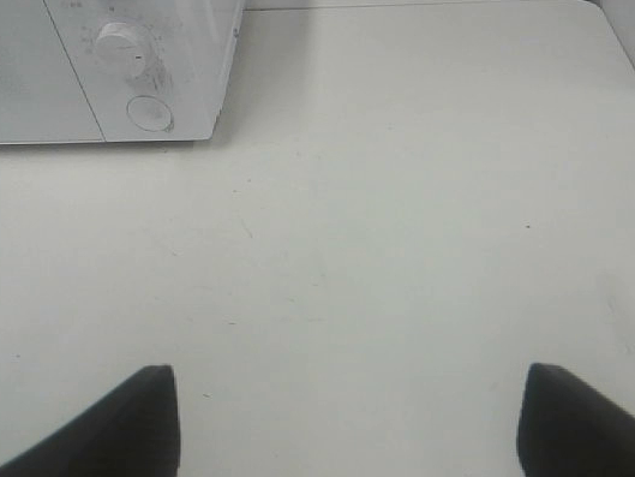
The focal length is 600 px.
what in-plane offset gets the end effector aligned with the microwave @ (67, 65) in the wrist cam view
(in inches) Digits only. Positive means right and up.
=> (-8.1, 1.6)
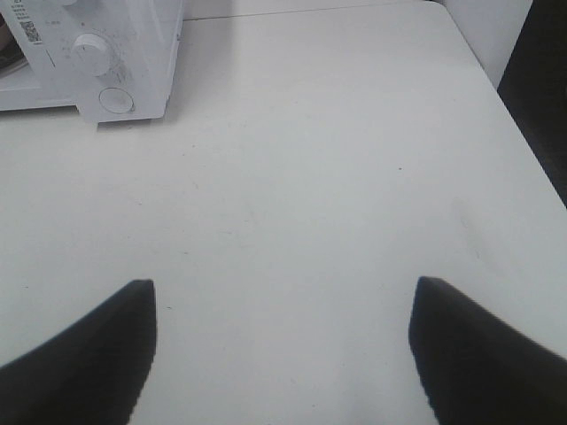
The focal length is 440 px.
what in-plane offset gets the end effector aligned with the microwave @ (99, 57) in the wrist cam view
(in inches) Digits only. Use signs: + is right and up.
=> (-6.7, 1.7)
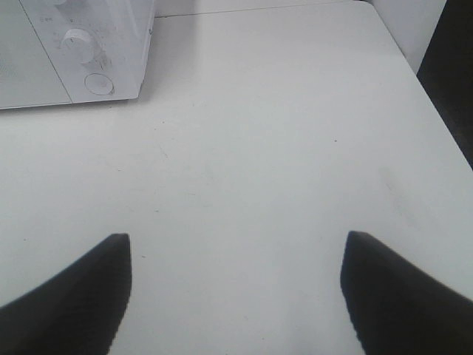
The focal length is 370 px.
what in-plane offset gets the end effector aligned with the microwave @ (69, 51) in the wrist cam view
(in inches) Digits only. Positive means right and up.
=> (-7.4, 1.5)
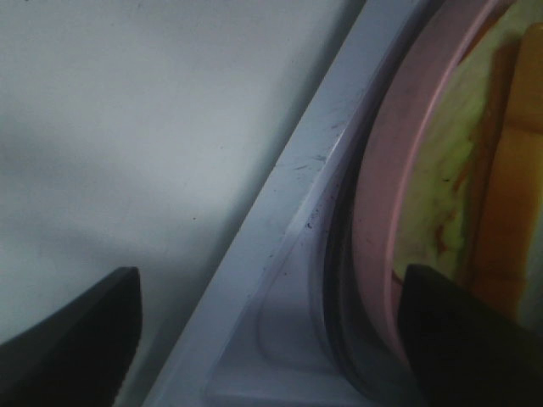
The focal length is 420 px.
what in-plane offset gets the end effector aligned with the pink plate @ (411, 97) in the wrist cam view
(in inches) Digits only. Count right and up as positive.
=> (2.0, 1.9)
